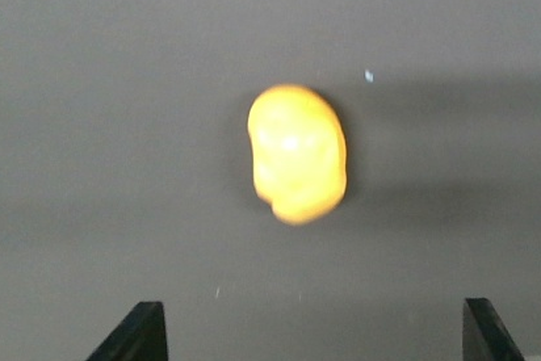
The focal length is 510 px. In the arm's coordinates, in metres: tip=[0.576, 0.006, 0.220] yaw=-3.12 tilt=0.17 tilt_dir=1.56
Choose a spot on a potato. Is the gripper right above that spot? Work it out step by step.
Potato: at (298, 154)
Spot straight below the gripper: (334, 164)
Gap right in the picture ≈ -0.023 m
Gap up in the picture ≈ 0.009 m
Picture right, in the arm's axes = (cos(yaw), sin(yaw)) = (cos(-3.12), sin(-3.12)) = (-1.000, -0.022)
Picture up, in the arm's axes = (-sin(yaw), cos(yaw)) = (0.022, -1.000)
Move = gap right × picture right + gap up × picture up = -0.023 × (-1.000, -0.022) + 0.009 × (0.022, -1.000) = (0.023, -0.008) m
Target = tip + move = (0.576, 0.006) + (0.023, -0.008) = (0.599, -0.002) m
Length of the move = √(0.023² + (-0.008)²) = 0.024 m
Lined up (within 0.02 m)? 0.024 ≥ 0.02, so no
